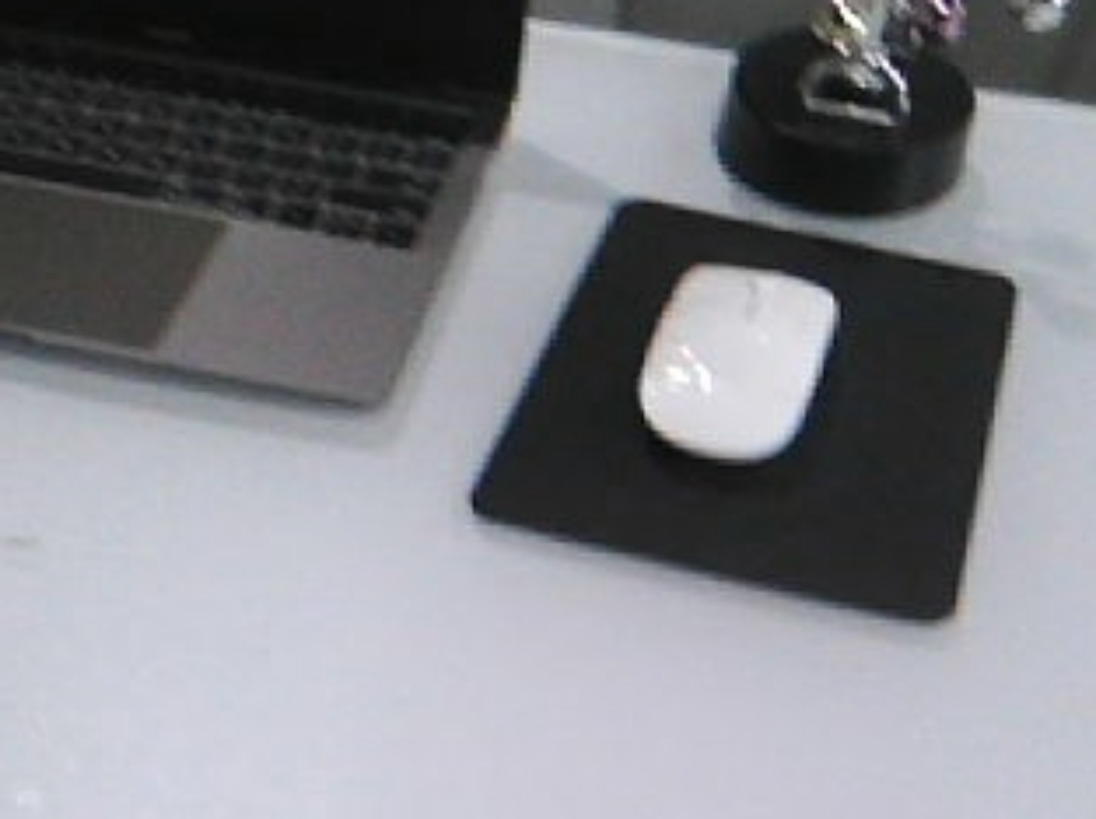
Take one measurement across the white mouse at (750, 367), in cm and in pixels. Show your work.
True span ≈ 5.8 cm
Endpoints: (656, 335), (815, 389)
Span in pixels = sqrt((815 - 656)^2 + (389 - 335)^2) = 168 px
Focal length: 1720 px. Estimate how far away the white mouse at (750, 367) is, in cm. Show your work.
Depth = focal length * true span / span in pixels = 1720 * 5.8 / 168 = 59.4 cm
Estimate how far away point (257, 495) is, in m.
0.566
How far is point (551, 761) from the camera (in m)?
0.500
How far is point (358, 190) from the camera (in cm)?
67.4
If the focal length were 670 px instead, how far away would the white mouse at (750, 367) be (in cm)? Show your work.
Depth = focal length * true span / span in pixels = 670 * 5.8 / 168 = 23.1 cm
